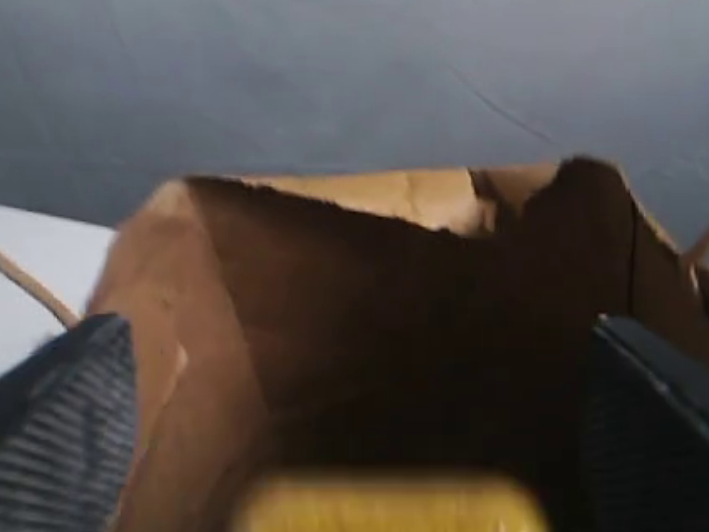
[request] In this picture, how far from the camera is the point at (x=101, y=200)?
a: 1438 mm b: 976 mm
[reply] b
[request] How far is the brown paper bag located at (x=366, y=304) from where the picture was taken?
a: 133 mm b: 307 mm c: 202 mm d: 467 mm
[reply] b
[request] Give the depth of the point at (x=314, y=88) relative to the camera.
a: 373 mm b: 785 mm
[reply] b
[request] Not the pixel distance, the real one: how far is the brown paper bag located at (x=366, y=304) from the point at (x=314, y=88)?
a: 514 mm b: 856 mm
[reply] a
